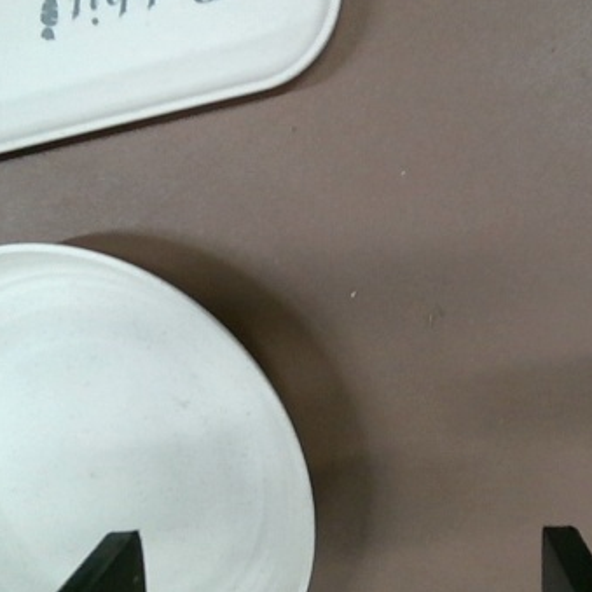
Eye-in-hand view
What planar nudge makes the fingers point straight at the plate seen at x=41, y=400? No need to be exact. Tell me briefly.

13cm left and 0cm up, then it's aligned.

Distance the end effector must still advance to draw even with the plate seen at x=41, y=400? No need to be exact. Tell me briefly.

Around 11cm forward.

